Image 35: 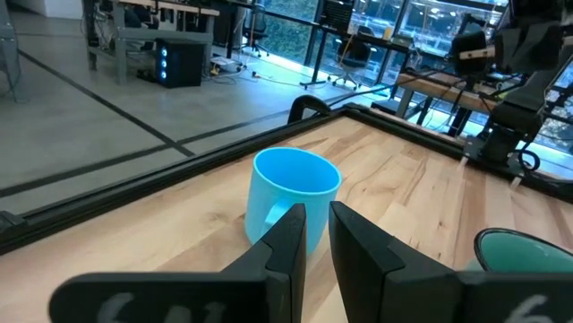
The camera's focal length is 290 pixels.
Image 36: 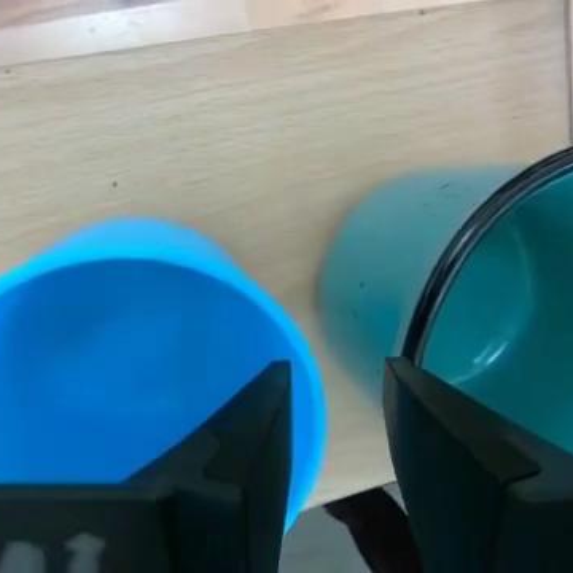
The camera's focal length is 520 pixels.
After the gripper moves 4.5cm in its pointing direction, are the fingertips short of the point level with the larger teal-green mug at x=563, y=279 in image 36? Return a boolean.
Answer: True
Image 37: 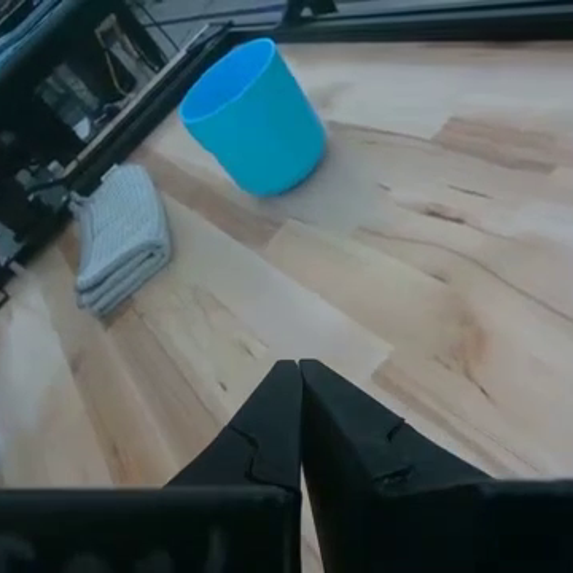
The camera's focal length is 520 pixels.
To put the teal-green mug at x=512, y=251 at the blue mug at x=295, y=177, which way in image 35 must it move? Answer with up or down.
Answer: up
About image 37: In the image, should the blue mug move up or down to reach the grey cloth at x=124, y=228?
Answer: down
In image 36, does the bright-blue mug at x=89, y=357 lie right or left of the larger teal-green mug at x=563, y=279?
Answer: left
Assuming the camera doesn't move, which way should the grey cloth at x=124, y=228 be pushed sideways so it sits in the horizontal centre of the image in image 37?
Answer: right
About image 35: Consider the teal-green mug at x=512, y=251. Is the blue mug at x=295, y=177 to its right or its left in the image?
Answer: left
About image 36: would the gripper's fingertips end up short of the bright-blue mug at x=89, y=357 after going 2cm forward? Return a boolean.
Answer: True
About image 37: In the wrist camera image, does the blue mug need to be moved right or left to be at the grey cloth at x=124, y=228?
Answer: left
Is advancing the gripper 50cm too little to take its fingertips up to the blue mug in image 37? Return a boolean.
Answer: False
